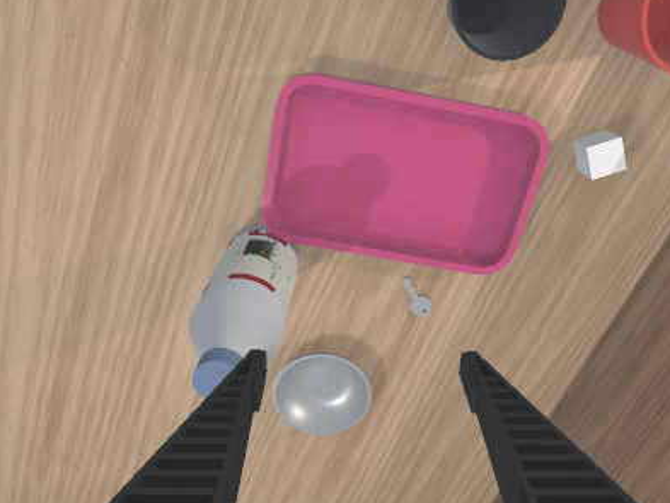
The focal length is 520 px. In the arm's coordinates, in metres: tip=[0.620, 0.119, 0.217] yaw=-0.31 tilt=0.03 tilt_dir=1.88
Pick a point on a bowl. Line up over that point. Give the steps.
Bowl: pixel (321, 393)
Spot straight below the gripper: (355, 160)
Offset right in the image ~ -0.027 m
Offset up in the image ~ -0.239 m
Image right, in the arm's axes = (cos(yaw), sin(yaw)) = (cos(-0.31), sin(-0.31)) = (0.952, -0.305)
Image up, in the arm's axes = (-sin(yaw), cos(yaw)) = (0.305, 0.952)
Move = offset right * image right + offset up * image up = -0.027 * (0.952, -0.305) + (-0.239) * (0.305, 0.952) = (-0.099, -0.219) m
Target = tip + move = (0.620, 0.119) + (-0.099, -0.219) = (0.521, -0.100) m
Length of the move = sqrt((-0.099)**2 + (-0.219)**2) = 0.240 m
Lined up before the move (within 0.02 m)? 0.240 >= 0.02, so no
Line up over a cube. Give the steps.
Cube: pixel (599, 154)
Spot straight below the gripper: (355, 160)
Offset right in the image ~ 0.190 m
Offset up in the image ~ 0.016 m
Image right, in the arm's axes = (cos(yaw), sin(yaw)) = (cos(-0.31), sin(-0.31)) = (0.952, -0.305)
Image up, in the arm's axes = (-sin(yaw), cos(yaw)) = (0.305, 0.952)
Move = offset right * image right + offset up * image up = 0.190 * (0.952, -0.305) + 0.016 * (0.305, 0.952) = (0.186, -0.043) m
Target = tip + move = (0.620, 0.119) + (0.186, -0.043) = (0.806, 0.076) m
Length of the move = sqrt(0.186**2 + (-0.043)**2) = 0.191 m
Lined up before the move (within 0.02 m)? 0.191 >= 0.02, so no
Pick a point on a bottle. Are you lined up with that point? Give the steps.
Bottle: pixel (242, 304)
Spot straight below the gripper: (355, 160)
Offset right in the image ~ -0.074 m
Offset up in the image ~ -0.066 m
Image right, in the arm's axes = (cos(yaw), sin(yaw)) = (cos(-0.31), sin(-0.31)) = (0.952, -0.305)
Image up, in the arm's axes = (-sin(yaw), cos(yaw)) = (0.305, 0.952)
Move = offset right * image right + offset up * image up = -0.074 * (0.952, -0.305) + (-0.066) * (0.305, 0.952) = (-0.091, -0.040) m
Target = tip + move = (0.620, 0.119) + (-0.091, -0.040) = (0.529, 0.079) m
Length of the move = sqrt((-0.091)**2 + (-0.040)**2) = 0.099 m
Lined up (within 0.02 m)? 0.099 >= 0.02, so no
